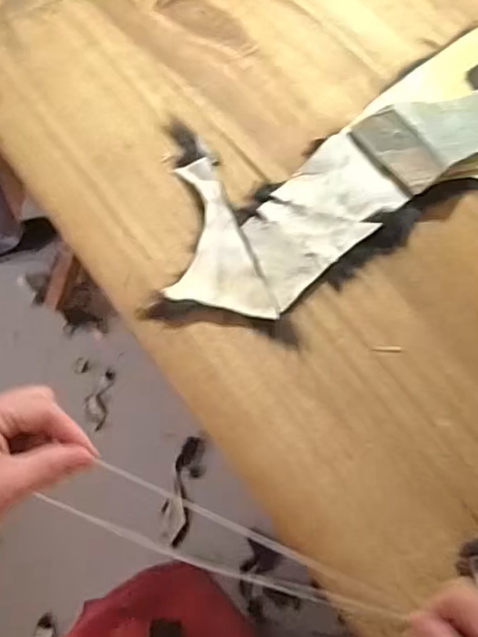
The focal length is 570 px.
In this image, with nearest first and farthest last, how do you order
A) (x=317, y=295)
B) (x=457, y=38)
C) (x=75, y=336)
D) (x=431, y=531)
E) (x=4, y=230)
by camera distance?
(x=431, y=531), (x=317, y=295), (x=457, y=38), (x=4, y=230), (x=75, y=336)

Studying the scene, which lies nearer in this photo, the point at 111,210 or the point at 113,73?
the point at 111,210

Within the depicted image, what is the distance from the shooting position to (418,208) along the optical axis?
59.0 centimetres

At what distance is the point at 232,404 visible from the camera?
508mm

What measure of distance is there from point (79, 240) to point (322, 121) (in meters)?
0.30

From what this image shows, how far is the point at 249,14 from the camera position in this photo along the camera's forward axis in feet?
2.23

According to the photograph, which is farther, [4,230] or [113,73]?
[4,230]

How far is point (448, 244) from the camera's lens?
58.8 centimetres

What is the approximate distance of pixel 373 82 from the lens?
2.158 feet

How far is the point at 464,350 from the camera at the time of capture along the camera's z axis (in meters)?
0.55

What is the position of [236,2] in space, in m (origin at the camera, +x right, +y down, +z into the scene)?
(-0.003, -0.414, 0.686)

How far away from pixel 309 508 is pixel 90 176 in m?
0.38

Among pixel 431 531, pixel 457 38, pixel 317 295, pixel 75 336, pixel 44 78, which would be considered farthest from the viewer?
pixel 75 336

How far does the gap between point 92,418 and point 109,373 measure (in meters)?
0.12

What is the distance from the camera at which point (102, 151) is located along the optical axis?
58.8 cm

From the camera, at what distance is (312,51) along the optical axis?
0.67m

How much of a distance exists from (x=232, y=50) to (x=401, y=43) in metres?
0.22

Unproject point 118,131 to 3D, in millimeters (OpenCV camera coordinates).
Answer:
(-133, -208, 597)

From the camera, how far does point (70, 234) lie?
55.5cm

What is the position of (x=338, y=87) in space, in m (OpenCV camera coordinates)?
(0.120, -0.279, 0.649)

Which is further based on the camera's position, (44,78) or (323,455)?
(44,78)

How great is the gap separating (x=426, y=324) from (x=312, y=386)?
0.435 feet

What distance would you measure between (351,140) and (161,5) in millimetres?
314
